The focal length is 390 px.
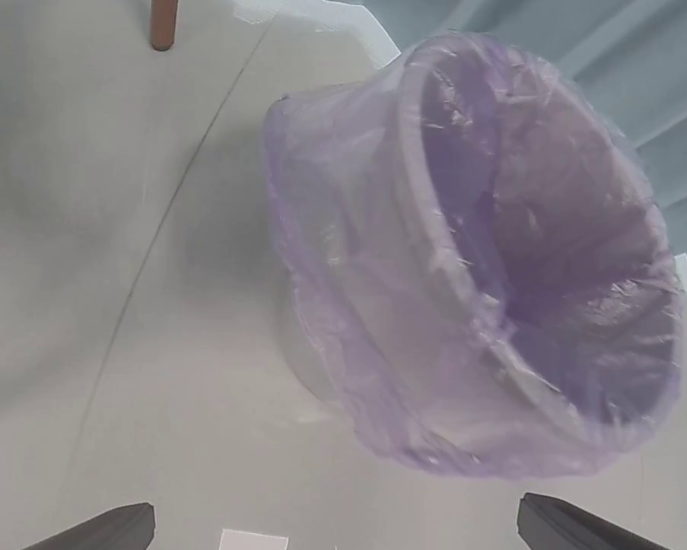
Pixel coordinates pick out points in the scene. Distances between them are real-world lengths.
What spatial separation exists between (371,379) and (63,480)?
25.4 centimetres

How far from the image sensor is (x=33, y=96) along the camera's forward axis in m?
0.31

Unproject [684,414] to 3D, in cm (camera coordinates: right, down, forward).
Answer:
(76.1, 29.2, 67.5)

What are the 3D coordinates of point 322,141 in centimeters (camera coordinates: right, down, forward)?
(-0.9, -6.1, 17.6)

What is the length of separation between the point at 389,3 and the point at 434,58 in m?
0.46

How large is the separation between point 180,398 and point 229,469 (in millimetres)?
70

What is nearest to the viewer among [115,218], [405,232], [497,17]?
[405,232]

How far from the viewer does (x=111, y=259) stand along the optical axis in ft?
0.99

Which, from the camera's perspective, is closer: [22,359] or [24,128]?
[22,359]

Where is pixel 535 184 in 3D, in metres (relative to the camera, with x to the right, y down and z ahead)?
(0.139, -0.067, 0.267)

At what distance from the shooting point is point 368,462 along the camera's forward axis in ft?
1.11

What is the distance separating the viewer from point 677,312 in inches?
8.21

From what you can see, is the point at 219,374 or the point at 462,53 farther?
the point at 219,374

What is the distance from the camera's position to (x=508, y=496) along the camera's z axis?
39.8cm

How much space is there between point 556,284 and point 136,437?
1.089 feet

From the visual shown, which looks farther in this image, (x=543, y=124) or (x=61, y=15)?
(x=61, y=15)

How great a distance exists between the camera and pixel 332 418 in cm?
34.2

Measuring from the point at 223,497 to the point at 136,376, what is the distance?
0.391 ft

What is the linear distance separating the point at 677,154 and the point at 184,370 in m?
0.88

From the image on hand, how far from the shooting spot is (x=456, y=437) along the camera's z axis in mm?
153

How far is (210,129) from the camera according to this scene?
387 millimetres

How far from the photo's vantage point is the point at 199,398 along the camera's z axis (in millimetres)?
296

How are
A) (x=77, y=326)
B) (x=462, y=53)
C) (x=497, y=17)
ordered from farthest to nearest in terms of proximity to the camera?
(x=497, y=17) → (x=77, y=326) → (x=462, y=53)
